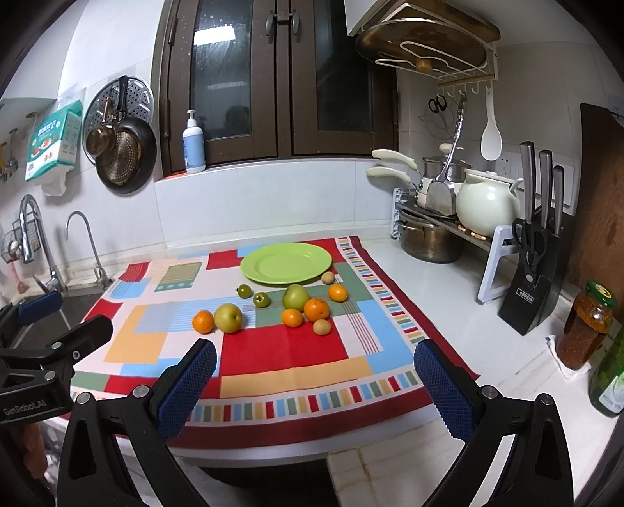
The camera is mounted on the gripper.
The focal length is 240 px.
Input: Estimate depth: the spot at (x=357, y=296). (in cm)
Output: 46.7 cm.
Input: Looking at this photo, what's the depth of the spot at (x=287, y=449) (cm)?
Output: 20.2 cm.
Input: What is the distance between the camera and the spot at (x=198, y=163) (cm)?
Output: 56.6 cm.
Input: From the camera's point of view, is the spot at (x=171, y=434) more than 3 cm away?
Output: Yes.
